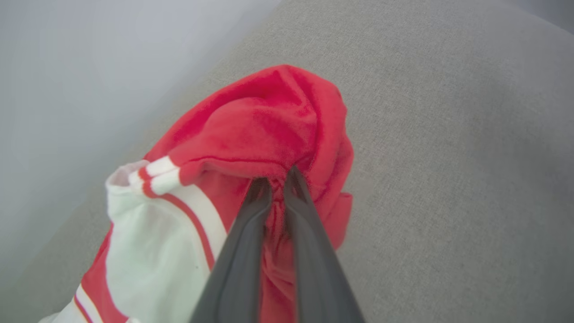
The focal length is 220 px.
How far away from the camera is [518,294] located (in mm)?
189

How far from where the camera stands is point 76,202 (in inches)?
9.66

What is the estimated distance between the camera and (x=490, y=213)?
0.702 feet

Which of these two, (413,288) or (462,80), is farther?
(462,80)

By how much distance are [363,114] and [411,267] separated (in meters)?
0.163

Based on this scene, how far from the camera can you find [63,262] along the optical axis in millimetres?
209

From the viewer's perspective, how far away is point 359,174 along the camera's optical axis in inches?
8.84

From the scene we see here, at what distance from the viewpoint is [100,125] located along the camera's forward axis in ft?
1.251

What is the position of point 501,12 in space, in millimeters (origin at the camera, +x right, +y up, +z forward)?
(353, 233, 328)

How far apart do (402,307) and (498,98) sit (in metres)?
0.286

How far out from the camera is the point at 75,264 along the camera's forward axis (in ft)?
0.679

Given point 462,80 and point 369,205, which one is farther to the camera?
point 462,80

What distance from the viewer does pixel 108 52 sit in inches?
13.10

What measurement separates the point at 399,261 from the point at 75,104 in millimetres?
488

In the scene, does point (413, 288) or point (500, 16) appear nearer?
point (413, 288)

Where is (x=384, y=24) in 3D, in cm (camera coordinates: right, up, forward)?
(15.2, 20.1, 32.8)

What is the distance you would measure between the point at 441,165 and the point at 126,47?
0.486 metres

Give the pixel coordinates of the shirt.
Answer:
[269,121]
